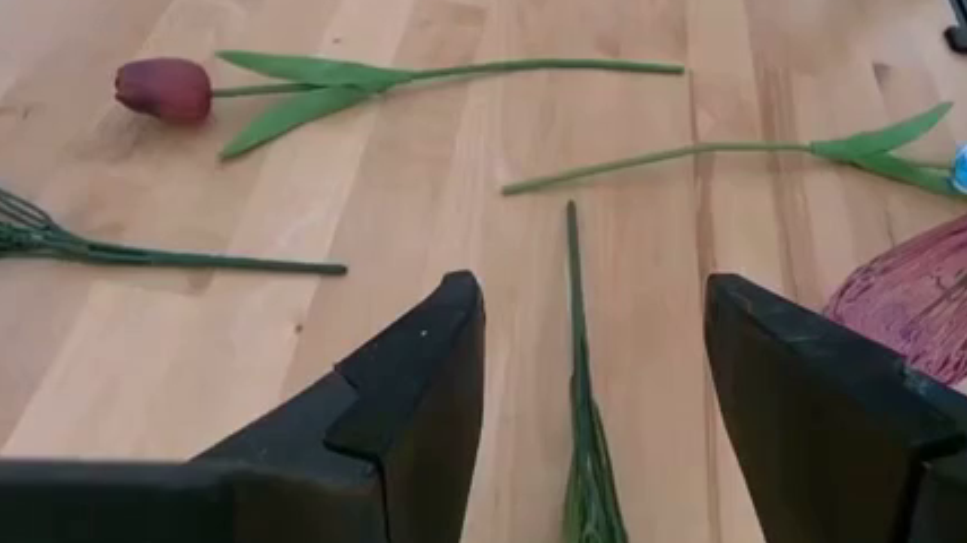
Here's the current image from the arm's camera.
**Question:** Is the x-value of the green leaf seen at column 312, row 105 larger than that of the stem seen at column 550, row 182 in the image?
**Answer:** no

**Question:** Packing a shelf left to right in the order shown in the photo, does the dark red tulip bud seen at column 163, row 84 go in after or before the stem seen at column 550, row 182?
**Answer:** before

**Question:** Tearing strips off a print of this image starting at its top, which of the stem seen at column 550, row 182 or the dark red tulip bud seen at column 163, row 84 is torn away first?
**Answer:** the dark red tulip bud

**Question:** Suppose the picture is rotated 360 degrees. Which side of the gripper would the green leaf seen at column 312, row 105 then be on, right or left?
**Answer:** left

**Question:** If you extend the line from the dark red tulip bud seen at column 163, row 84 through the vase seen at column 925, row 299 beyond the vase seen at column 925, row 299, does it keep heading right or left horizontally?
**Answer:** right

